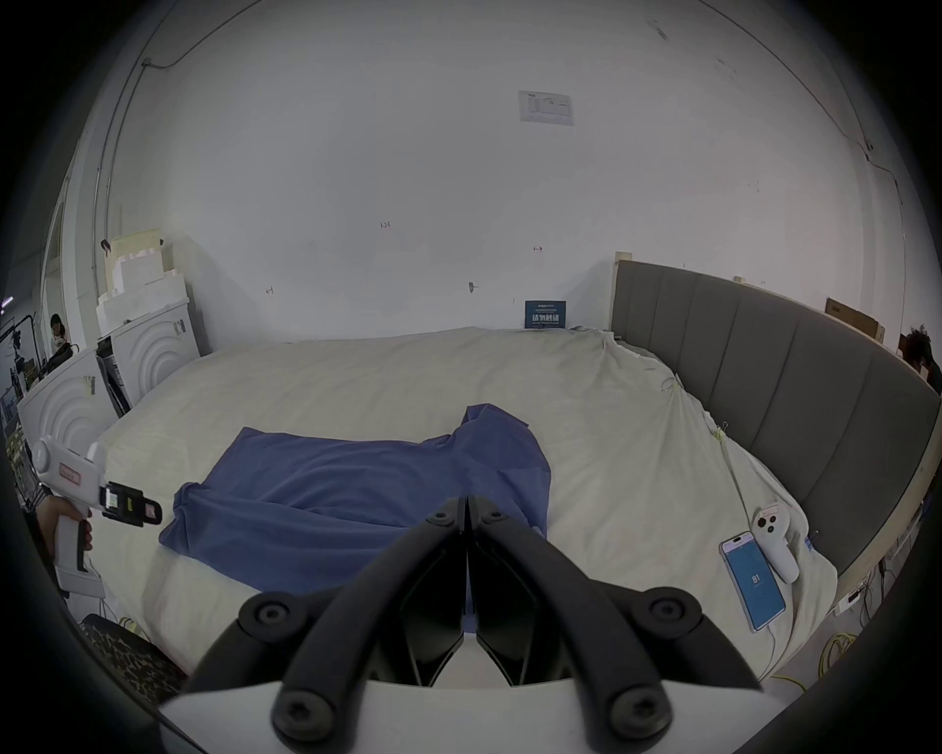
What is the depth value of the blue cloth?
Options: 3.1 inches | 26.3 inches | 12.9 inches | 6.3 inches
12.9 inches
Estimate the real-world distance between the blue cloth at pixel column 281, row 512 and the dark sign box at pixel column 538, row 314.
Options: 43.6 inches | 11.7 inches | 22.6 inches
43.6 inches
